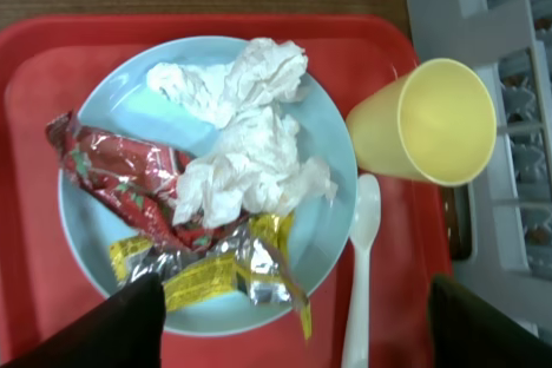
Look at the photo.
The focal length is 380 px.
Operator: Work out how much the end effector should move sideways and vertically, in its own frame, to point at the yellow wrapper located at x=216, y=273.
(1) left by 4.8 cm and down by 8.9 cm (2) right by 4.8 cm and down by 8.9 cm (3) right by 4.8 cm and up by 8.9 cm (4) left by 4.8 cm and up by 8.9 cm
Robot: (1)
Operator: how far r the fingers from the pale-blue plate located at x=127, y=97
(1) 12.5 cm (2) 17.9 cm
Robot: (2)
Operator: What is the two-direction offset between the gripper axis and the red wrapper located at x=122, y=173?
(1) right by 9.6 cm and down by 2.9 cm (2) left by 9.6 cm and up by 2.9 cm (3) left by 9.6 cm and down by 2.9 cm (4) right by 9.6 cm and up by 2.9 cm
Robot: (3)
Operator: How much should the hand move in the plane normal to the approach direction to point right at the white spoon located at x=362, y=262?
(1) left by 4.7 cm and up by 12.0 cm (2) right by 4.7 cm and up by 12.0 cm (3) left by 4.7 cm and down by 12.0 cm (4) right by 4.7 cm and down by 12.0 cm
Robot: (4)
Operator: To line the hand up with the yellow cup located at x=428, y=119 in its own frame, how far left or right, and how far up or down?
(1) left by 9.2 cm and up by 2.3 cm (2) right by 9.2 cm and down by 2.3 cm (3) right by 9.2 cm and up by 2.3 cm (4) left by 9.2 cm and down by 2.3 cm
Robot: (2)
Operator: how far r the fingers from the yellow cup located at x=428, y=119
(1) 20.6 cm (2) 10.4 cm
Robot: (1)
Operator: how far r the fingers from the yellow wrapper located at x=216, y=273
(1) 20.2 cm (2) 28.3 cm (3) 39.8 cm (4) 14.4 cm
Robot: (4)
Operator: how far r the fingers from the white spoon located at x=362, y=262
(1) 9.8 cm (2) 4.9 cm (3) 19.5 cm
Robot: (3)
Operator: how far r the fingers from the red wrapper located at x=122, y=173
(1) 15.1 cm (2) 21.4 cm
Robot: (1)
